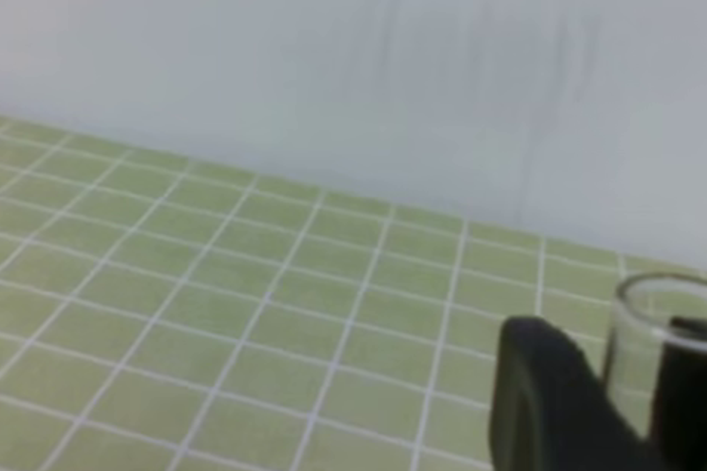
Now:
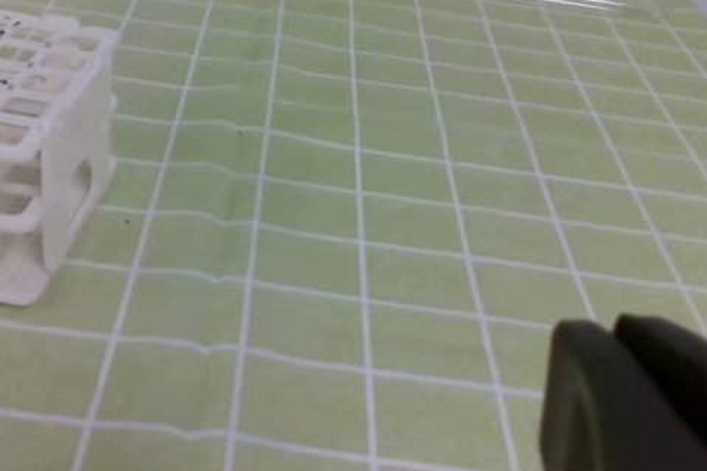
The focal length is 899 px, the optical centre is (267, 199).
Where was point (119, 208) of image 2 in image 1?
out of view
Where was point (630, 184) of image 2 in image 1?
out of view
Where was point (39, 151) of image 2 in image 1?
out of view
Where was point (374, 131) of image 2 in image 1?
out of view
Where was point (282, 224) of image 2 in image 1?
out of view
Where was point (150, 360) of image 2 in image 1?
out of view
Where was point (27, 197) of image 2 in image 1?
out of view
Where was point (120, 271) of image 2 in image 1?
out of view
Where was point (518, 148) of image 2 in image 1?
out of view
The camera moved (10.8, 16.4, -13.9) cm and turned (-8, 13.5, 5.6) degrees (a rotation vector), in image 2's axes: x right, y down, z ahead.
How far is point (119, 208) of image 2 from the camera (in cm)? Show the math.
Same point in image 1: out of view, so can't triangulate
Depth ≈ 38.1 cm
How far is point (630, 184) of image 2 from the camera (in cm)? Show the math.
Same point in image 1: out of view, so can't triangulate
Depth ≈ 45.2 cm
